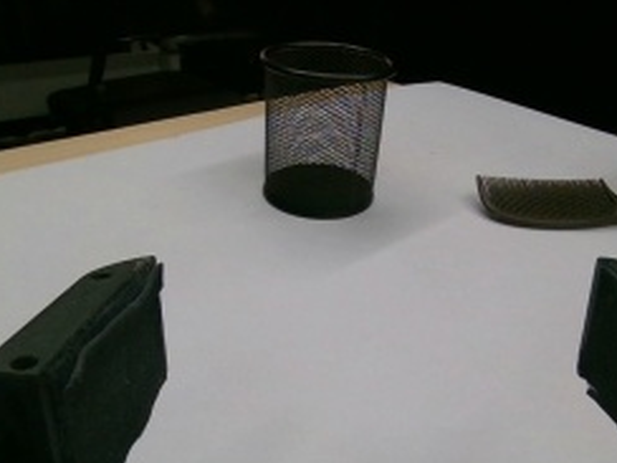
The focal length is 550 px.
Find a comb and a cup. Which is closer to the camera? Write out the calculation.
Comb: pixel (529, 203), depth ≈ 41.2 cm
Cup: pixel (324, 77), depth ≈ 32.6 cm
Compare the depths: 32.6 < 41.2
Answer: cup
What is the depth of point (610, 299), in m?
0.098
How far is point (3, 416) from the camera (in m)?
0.069
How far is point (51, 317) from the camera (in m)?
0.079
